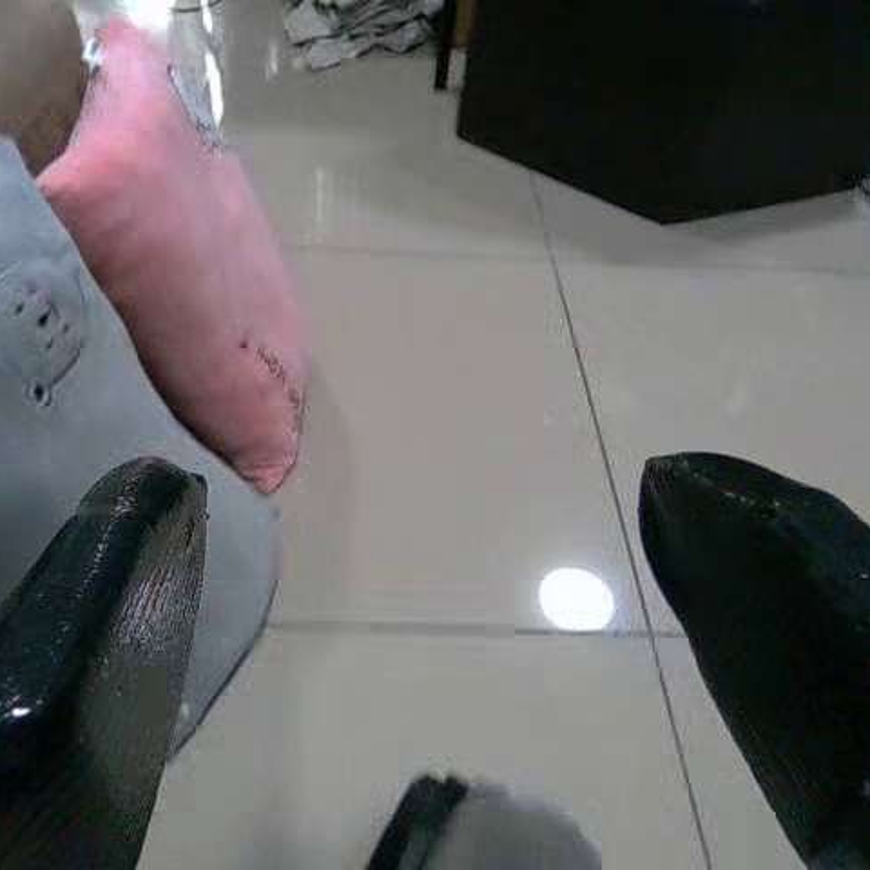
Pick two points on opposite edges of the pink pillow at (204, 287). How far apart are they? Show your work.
Actual size ≈ 35.7 cm
Opposite edges: (89, 90), (298, 447)
Apparent size = √((298 − 89)² + (447 − 90)²) = 414 px
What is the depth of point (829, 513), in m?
0.07
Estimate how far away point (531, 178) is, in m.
1.11
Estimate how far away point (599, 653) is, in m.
0.64
